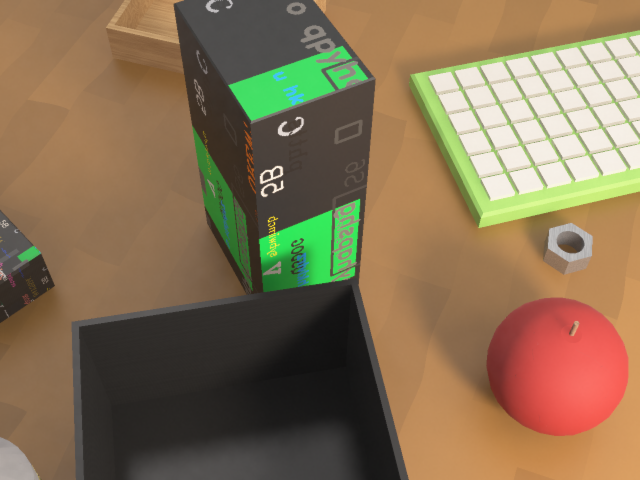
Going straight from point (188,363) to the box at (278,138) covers 0.136 m.
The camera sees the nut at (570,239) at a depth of 0.533 m.
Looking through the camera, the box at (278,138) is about 0.379 m away.
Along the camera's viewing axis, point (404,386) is 0.480 m out.
